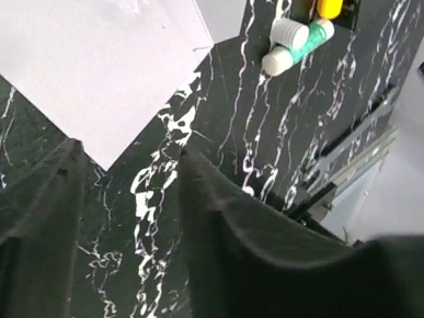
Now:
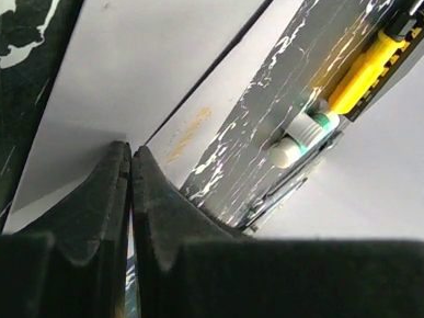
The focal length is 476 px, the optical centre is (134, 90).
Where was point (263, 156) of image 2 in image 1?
[259, 71]
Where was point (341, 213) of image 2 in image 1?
out of view
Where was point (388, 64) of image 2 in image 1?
out of view
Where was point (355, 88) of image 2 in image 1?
out of view
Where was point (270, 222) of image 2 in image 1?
[362, 215]
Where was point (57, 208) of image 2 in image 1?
on the gripper
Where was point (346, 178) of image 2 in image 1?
out of view
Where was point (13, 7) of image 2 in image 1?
out of view
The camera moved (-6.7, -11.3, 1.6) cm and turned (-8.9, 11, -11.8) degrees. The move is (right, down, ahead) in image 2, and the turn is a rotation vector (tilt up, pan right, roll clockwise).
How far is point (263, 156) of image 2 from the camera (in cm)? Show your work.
Match in image 1: (259, 71)
Lens distortion: small
With the camera's turn undone = (259, 71) rotated by (8.9, -11, 11.8) degrees = (175, 14)
Disparity in y = 14 − 156 = -142 px
Pixels from centre = 14 − 90 = -76 px
Depth = (focal length × move down − pixels from centre × move ahead) / disparity = (476 × (-11.3) − (-76) × 1.6) / (-142) = (-5378.8 − (-121.6)) / (-142) = -5257.2 / (-142) = 37.0 cm
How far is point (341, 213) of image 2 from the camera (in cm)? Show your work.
Match in image 1: out of view, so can't triangulate
Estimated depth ≈ 84.0 cm
